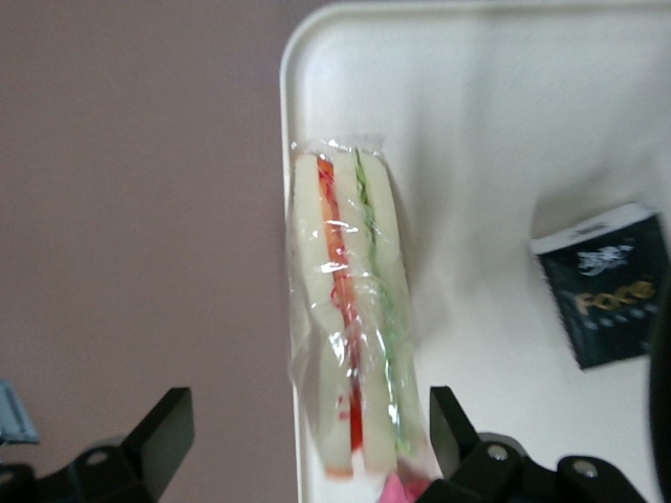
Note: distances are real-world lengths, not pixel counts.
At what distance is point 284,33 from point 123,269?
0.609 ft

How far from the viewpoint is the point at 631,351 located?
19.4cm

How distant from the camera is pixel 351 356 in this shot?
185 millimetres

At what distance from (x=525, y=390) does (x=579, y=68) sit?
17.7cm

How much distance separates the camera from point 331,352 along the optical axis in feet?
0.61

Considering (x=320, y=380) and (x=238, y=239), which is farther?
(x=238, y=239)

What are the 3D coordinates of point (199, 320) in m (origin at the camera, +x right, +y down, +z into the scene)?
(-0.096, 0.046, 0.274)

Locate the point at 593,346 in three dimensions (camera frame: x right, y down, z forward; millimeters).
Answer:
(126, 47, 198)

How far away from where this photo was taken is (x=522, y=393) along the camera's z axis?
24.2cm

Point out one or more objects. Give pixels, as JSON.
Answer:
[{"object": "clear-wrapped wedge sandwich", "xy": [351, 356]}]

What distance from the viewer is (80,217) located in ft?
0.87

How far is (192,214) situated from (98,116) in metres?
0.08

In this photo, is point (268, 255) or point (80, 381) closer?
point (268, 255)

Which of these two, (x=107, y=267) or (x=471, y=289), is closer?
(x=471, y=289)

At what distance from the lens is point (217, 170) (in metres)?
0.24

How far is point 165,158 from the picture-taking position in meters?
0.24

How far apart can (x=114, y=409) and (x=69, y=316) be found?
0.08 m

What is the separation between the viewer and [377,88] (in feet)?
0.66
